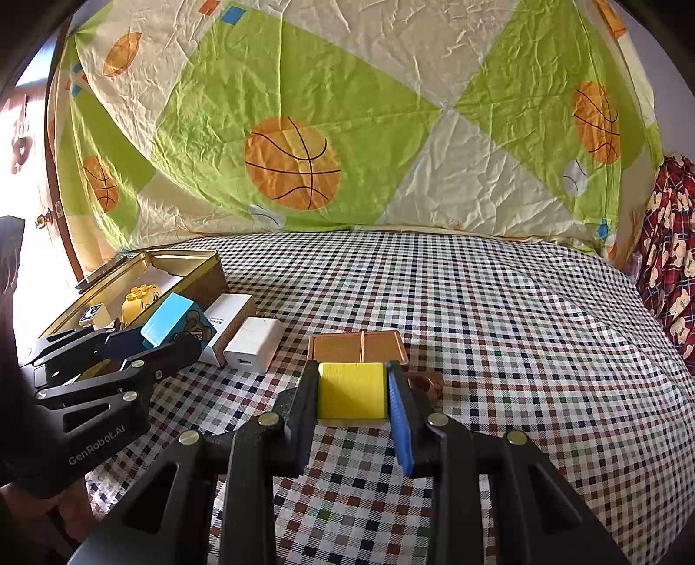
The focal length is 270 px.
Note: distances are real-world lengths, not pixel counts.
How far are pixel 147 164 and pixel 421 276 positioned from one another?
22.78 inches

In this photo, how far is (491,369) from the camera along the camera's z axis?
0.623 feet

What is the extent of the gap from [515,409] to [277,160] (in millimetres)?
431

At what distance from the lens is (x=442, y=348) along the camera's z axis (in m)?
0.216

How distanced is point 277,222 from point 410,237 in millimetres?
232

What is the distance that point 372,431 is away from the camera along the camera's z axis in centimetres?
15.7

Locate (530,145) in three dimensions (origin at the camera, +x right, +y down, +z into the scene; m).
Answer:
(0.281, -0.241, 0.295)

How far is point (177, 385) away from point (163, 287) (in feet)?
0.691

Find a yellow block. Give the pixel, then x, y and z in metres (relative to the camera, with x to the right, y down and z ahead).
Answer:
(352, 391), at (0.001, 0.037, 0.103)

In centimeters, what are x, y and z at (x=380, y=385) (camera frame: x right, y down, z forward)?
(1.2, 3.5, 10.4)

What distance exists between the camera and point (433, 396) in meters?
0.164

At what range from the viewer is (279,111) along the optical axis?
317 millimetres

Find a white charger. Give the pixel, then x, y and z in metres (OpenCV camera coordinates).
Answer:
(252,343), at (-0.079, 0.035, 0.203)

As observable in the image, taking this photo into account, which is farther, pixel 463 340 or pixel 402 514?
pixel 463 340

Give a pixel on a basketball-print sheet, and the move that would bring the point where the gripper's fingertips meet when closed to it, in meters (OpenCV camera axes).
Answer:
[303,130], offset (-0.070, -0.287, 0.205)

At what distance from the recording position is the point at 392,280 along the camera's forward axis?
31.2 centimetres

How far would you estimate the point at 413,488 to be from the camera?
12.2cm

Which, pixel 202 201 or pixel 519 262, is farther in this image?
pixel 202 201

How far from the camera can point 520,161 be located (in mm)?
315

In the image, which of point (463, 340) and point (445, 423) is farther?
point (463, 340)
